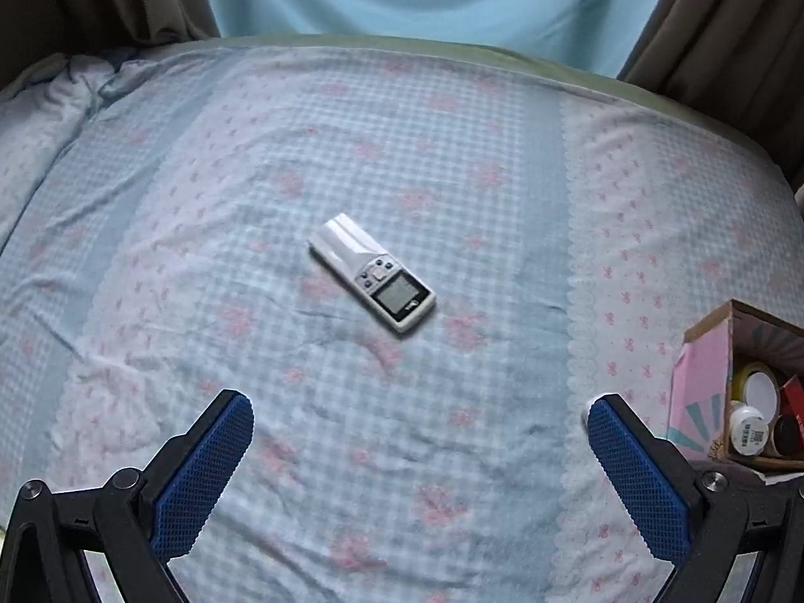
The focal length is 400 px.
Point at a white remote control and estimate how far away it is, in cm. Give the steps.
Location: (373, 273)
Opposite edges: (354, 291), (389, 253)
Apparent span = √((389 − 354)² + (291 − 253)²) = 52 px
Real span ≈ 5.7 cm
Distance from the camera = focal length × real span / apparent span = 400 × 5.7 / 52 = 43.8 cm
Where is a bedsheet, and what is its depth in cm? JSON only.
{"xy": [420, 542], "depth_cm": 31.5}
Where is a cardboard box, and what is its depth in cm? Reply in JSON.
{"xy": [740, 328], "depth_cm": 36.1}
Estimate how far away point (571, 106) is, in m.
0.599
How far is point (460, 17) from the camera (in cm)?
81.9
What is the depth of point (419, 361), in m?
0.401
